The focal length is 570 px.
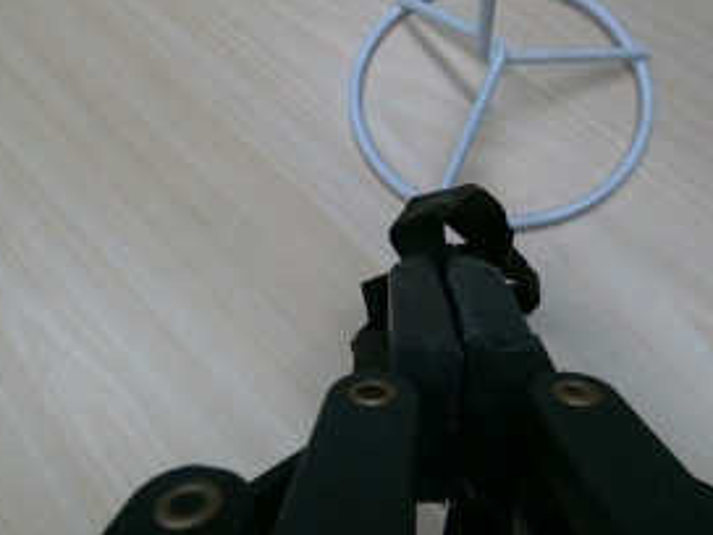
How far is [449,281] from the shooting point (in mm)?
106

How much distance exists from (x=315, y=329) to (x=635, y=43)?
7.77 inches

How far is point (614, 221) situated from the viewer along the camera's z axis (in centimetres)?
23.5

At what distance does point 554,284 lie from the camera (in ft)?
0.752

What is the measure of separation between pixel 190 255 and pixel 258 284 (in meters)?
0.035

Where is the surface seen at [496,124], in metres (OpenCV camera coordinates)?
(0.064, -0.065, 0.256)

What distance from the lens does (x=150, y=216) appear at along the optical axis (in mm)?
264

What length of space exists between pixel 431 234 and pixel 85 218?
198 millimetres

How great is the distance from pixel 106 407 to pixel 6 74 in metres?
0.187

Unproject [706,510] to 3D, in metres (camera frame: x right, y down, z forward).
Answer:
(0.032, 0.022, 0.050)

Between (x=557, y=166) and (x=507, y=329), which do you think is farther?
(x=557, y=166)

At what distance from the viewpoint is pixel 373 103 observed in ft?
0.881

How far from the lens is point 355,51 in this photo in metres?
0.281

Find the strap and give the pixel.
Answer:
(452,224)

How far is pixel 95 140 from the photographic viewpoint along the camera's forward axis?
0.924 ft

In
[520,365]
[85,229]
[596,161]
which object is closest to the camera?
[520,365]

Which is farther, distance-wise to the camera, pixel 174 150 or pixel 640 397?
pixel 174 150

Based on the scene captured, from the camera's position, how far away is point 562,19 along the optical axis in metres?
0.272
